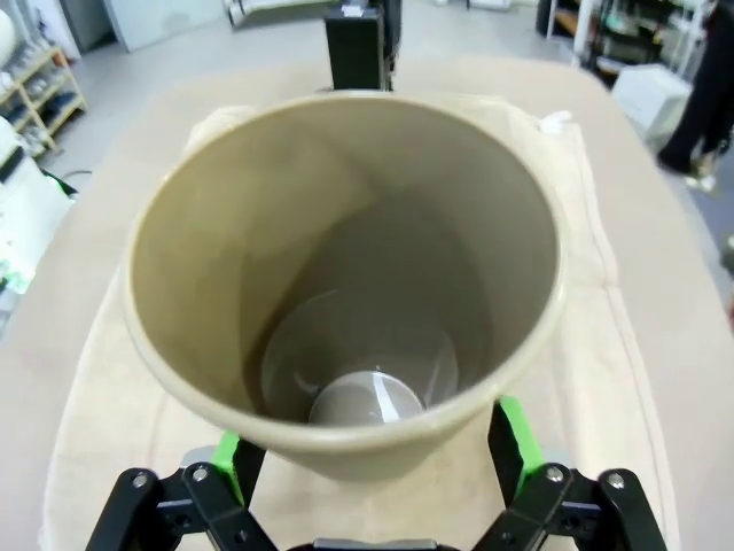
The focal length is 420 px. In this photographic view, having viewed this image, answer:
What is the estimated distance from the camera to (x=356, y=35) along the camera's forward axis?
18.4 cm

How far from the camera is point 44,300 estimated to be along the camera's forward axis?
0.28m

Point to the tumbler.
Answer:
[345,253]

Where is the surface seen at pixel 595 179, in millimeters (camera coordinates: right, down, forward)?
(186, -87, 302)

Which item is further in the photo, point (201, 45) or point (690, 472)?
point (201, 45)

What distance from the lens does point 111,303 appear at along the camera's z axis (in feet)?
0.89

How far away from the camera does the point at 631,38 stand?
164.9cm

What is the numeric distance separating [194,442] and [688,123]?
6.972ft

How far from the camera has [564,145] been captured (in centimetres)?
32.9

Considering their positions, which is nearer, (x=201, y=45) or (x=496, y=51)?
(x=496, y=51)

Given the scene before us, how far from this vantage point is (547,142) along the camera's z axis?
0.33 metres

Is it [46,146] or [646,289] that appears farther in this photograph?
[46,146]

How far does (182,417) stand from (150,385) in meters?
0.03

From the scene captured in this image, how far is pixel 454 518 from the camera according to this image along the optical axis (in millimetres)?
178

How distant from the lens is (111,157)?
0.39 metres

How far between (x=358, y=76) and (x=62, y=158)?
2.83 m

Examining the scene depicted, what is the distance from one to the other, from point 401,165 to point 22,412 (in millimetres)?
320

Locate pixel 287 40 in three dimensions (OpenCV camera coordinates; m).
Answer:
(-0.599, -1.743, 2.577)
